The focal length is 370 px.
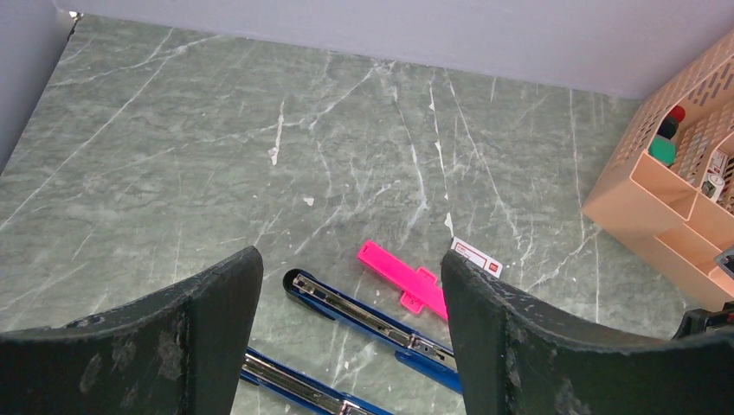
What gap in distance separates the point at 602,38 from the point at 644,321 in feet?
1.40

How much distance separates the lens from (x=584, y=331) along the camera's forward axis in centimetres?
7.0

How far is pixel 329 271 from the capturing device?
1.363 ft

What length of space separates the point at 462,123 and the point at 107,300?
498 millimetres

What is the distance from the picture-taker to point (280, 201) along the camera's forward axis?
0.44 metres

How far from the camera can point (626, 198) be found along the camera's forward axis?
1.562 ft

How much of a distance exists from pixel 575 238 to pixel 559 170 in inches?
4.40

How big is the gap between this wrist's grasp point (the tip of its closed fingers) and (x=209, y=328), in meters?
0.06

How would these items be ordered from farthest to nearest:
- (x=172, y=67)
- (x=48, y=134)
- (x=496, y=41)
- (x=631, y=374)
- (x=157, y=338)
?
(x=496, y=41)
(x=172, y=67)
(x=48, y=134)
(x=157, y=338)
(x=631, y=374)

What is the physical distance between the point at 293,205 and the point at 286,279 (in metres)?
0.10

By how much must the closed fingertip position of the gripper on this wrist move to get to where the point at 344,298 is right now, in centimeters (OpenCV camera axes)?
(-1.6, 7.3, 22.9)

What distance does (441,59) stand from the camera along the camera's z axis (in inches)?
23.96

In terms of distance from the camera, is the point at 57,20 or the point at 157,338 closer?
the point at 157,338

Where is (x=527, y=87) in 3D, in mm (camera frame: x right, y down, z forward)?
(278, -210, 638)

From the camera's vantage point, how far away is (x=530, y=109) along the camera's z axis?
61.4cm

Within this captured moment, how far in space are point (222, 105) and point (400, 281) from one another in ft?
1.06

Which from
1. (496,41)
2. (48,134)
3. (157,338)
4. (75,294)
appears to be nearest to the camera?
(157,338)

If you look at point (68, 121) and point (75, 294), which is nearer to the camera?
point (75, 294)

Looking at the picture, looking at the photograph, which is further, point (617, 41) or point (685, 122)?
point (685, 122)

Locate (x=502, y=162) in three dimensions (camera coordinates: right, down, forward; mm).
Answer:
(200, -70, 547)

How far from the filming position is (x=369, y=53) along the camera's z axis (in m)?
0.59

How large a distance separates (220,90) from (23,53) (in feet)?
0.76

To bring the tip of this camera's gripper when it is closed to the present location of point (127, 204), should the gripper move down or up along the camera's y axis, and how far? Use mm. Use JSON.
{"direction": "up", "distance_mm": 23}

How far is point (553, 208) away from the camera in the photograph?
1.724ft

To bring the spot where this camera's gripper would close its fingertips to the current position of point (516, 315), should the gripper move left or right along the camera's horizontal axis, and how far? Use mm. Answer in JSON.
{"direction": "right", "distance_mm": 39}

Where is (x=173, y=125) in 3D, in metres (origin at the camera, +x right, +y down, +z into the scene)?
(-0.238, -0.104, 0.459)

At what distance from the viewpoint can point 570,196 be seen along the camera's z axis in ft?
1.78
